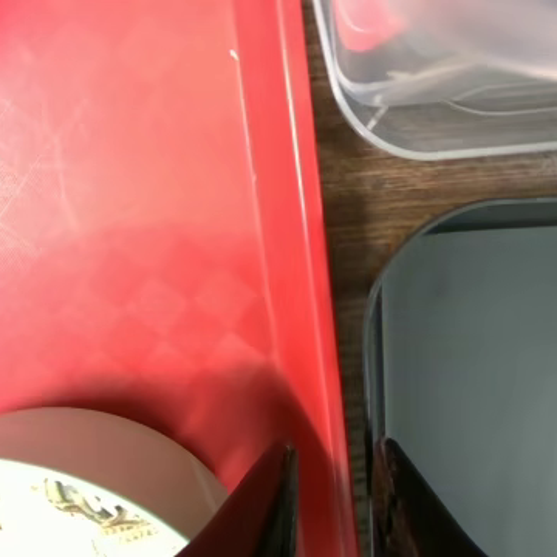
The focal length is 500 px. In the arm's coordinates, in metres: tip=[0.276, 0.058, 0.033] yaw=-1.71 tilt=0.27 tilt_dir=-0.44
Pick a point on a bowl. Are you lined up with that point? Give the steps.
Bowl: pixel (76, 449)
Where the gripper would land: (324, 399)
Gap right in the image ≈ -0.058 m
Gap up in the image ≈ -0.008 m
Image right, in the arm's axes = (cos(yaw), sin(yaw)) = (cos(-1.71), sin(-1.71)) = (-0.139, -0.990)
Image up, in the arm's axes = (-sin(yaw), cos(yaw)) = (0.990, -0.139)
Move = gap right × image right + gap up × image up = -0.058 × (-0.139, -0.990) + (-0.008) × (0.990, -0.139) = (0.000, 0.059) m
Goal = tip + move = (0.276, 0.058) + (0.000, 0.059) = (0.276, 0.117) m
Length of the move = √(0.000² + 0.059²) = 0.059 m
Lined up (within 0.02 m)? 0.059 ≥ 0.02, so no
